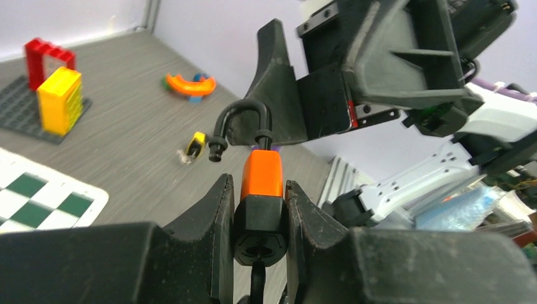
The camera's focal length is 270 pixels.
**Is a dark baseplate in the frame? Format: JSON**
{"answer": true}

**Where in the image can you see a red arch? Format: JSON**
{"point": [47, 54]}

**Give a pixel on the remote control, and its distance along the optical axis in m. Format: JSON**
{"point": null, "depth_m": null}

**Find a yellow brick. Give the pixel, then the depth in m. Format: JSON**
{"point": [57, 101], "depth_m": 0.43}

